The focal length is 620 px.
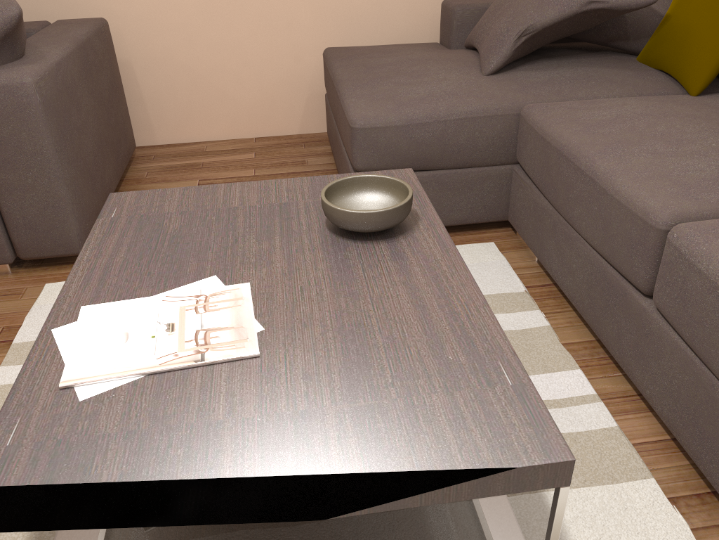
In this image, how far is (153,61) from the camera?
3.49 m

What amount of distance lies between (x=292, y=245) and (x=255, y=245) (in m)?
0.09

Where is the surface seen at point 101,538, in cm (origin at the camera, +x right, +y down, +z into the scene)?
(-47, 48, 112)

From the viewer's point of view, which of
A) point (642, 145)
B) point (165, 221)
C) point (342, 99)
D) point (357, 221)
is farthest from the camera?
point (342, 99)

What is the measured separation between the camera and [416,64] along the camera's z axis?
2.77 meters

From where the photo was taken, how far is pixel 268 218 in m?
1.56

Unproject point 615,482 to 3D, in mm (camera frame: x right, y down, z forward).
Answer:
(623, 517, 1515)

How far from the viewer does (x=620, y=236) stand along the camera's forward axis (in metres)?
1.71

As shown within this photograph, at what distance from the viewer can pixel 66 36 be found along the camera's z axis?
8.91 ft

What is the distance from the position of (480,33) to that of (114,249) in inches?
81.7

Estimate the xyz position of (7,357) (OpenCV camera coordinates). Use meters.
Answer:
(-1.13, 0.28, 2.01)

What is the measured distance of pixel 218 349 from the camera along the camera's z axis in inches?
43.4

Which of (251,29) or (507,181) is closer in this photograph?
(507,181)

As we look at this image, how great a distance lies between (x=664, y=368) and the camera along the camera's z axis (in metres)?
1.58

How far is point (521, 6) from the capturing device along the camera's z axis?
8.40 feet

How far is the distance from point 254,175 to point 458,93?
1.27m

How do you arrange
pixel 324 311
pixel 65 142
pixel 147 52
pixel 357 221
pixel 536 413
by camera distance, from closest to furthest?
1. pixel 536 413
2. pixel 324 311
3. pixel 357 221
4. pixel 65 142
5. pixel 147 52

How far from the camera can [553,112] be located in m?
2.24

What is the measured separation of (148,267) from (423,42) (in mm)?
2756

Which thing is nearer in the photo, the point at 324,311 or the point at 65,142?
the point at 324,311

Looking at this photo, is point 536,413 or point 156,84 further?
point 156,84

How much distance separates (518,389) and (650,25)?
235 centimetres

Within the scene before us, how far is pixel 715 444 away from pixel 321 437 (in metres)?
1.00
